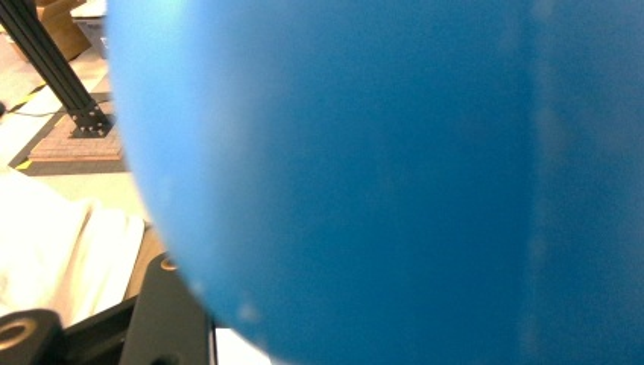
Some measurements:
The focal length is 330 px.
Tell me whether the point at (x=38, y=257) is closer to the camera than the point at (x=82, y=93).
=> Yes.
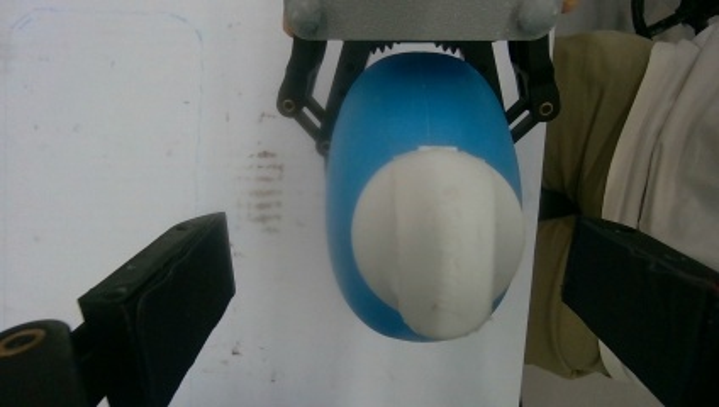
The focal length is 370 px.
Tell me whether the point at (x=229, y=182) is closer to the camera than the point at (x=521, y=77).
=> No.
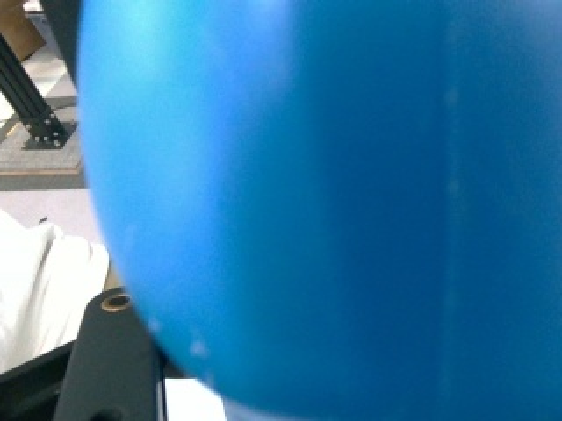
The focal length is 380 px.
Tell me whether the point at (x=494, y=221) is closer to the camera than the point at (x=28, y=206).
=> Yes.
